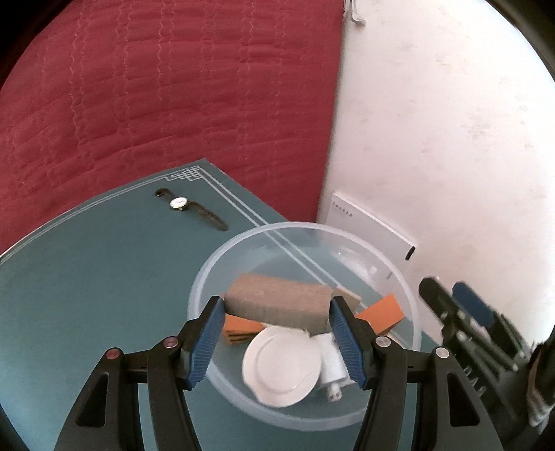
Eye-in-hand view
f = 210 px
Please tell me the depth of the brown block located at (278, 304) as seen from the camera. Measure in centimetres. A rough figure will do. 11 centimetres or so.
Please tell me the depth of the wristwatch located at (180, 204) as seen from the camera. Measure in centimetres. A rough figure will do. 32 centimetres or so.
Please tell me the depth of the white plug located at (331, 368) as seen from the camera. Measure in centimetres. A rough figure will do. 15 centimetres or so.
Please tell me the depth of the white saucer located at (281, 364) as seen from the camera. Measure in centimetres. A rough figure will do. 14 centimetres or so.
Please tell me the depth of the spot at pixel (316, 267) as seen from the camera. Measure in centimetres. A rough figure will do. 26 centimetres or so.
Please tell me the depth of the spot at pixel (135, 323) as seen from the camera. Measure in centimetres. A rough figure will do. 17 centimetres or so.
